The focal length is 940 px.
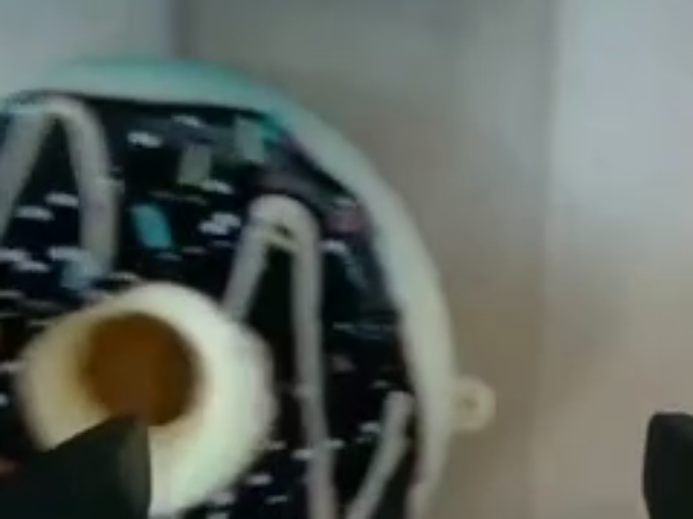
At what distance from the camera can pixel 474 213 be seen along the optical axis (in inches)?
5.35

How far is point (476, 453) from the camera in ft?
0.461

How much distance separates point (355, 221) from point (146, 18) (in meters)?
0.048

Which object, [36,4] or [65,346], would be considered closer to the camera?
[65,346]

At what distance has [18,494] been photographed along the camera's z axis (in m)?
0.080

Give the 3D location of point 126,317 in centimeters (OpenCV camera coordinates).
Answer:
(-2.6, 0.7, 10.9)

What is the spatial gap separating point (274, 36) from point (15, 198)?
4.6cm

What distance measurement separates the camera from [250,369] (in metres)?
0.109

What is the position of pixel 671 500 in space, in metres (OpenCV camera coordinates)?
(0.035, 0.026, 0.102)

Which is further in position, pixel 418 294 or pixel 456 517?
pixel 456 517

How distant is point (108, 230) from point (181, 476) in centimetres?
3.0

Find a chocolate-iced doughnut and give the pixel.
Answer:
(120,381)

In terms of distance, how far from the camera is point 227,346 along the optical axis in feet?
0.355

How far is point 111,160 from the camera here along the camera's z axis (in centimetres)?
10.3

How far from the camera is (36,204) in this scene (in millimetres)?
104

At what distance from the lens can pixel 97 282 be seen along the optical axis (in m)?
0.106

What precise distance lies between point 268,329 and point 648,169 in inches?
2.48
